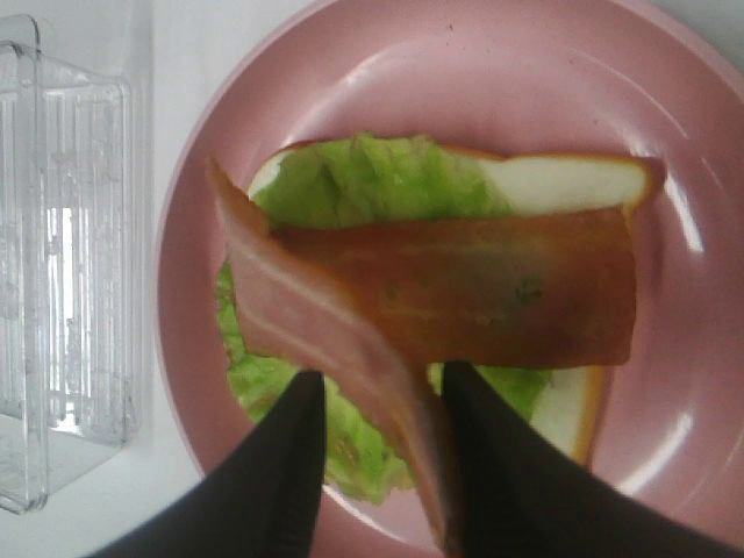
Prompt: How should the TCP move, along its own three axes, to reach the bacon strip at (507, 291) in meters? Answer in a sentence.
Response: The fingertips will meet the bacon strip at (507, 291) after a gripper-frame move of 0.037 m right, 0.008 m up and 0.042 m forward.

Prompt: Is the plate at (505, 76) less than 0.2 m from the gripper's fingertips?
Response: Yes

